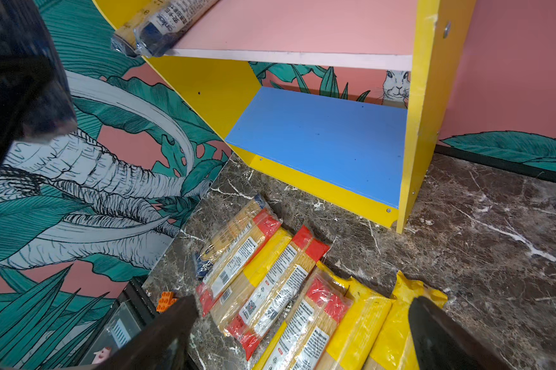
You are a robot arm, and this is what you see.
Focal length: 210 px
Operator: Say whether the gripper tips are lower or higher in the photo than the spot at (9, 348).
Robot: higher
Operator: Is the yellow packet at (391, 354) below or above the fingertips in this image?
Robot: below
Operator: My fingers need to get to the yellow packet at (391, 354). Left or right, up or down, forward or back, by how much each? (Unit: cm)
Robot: 16.1 cm to the right / 33.7 cm down / 15.4 cm forward
